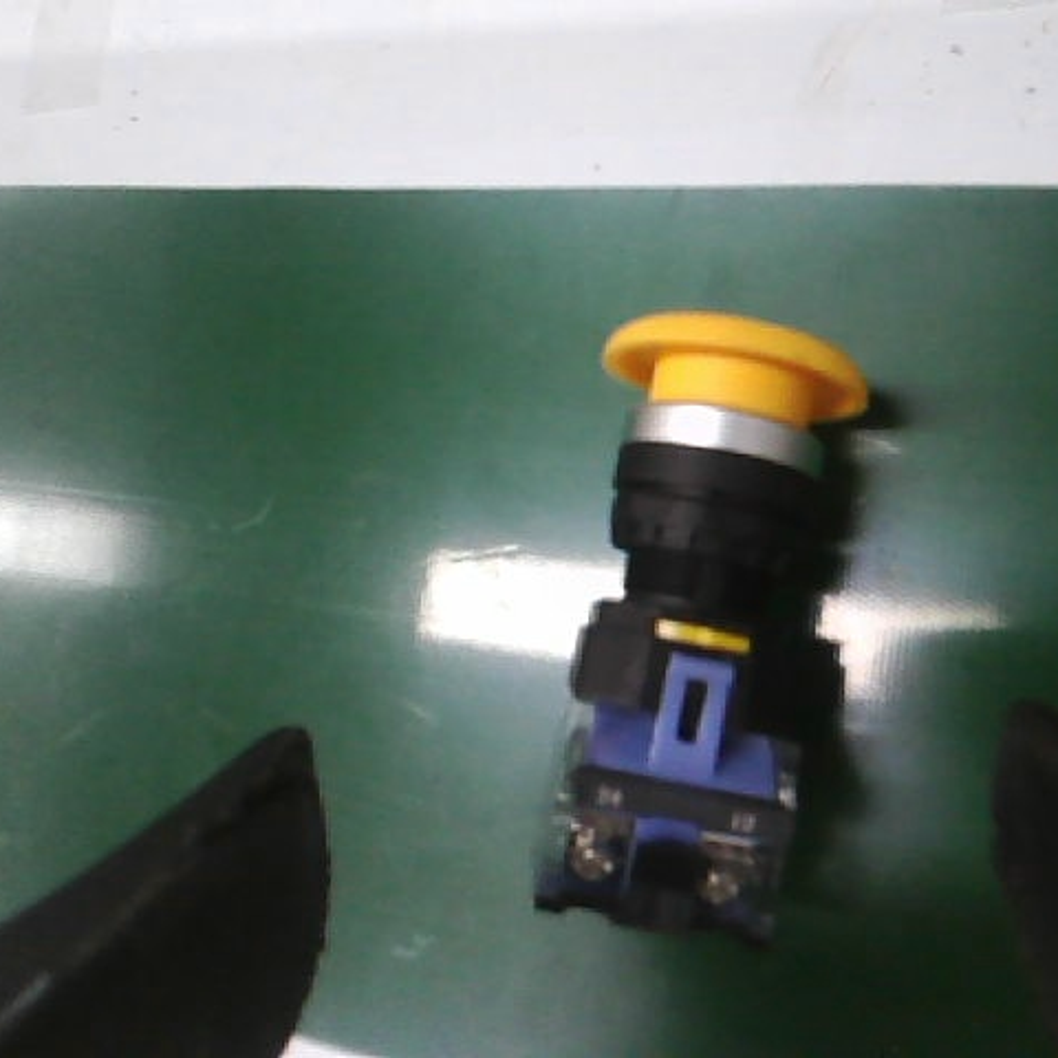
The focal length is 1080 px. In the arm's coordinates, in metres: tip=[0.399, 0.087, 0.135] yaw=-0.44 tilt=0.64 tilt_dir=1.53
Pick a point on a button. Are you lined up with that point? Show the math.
Button: pixel (710, 640)
Where the gripper would land if lowered straight down: (721, 792)
Error right in the image ≈ -0.001 m
Error up in the image ≈ 0.018 m
Image right, in the arm's axes = (cos(yaw), sin(yaw)) = (cos(-0.44), sin(-0.44)) = (0.905, -0.426)
Image up, in the arm's axes = (-sin(yaw), cos(yaw)) = (0.426, 0.905)
Move = error right · image right + error up · image up = -0.001 · (0.905, -0.426) + 0.018 · (0.426, 0.905) = (0.007, 0.017) m
New position = tip + move = (0.399, 0.087) + (0.007, 0.017) = (0.406, 0.104) m
Length of the move = √(0.007² + 0.017²) = 0.018 m
Lined up (within 0.02 m)? 0.018 < 0.02, so yes
